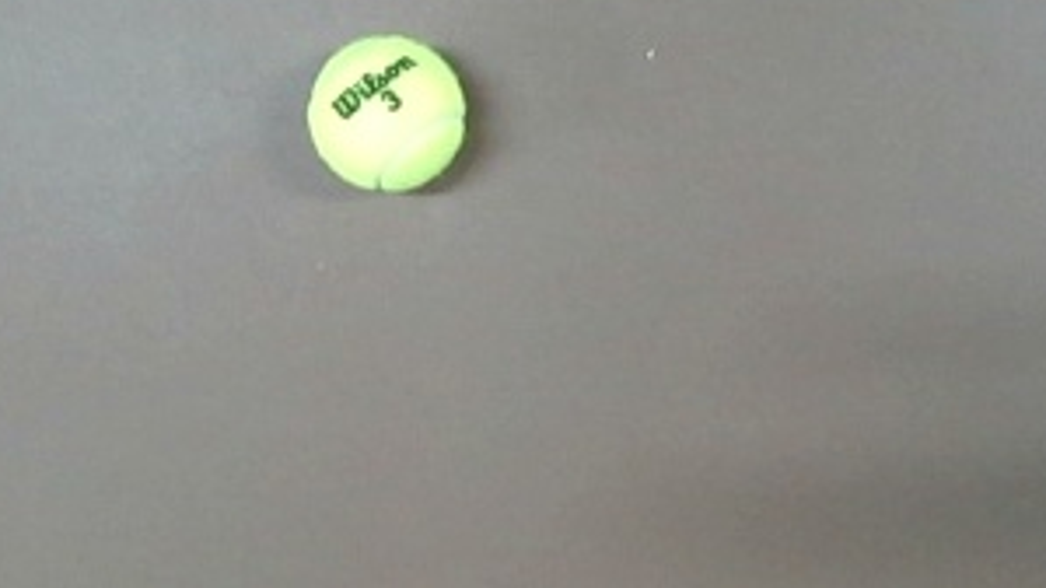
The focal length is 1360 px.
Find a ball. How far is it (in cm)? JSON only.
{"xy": [390, 92], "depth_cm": 57.4}
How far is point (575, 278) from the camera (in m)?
0.64
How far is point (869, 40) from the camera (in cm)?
62.6
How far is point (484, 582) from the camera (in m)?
0.66
